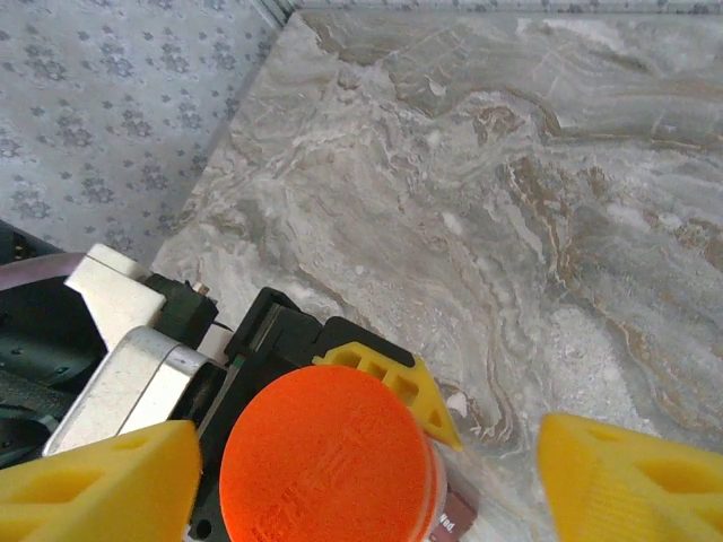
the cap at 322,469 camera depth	10 cm.
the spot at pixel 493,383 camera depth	39 cm.
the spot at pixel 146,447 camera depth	8 cm.
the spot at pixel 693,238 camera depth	35 cm.
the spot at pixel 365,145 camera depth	55 cm.
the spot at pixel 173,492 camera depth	8 cm.
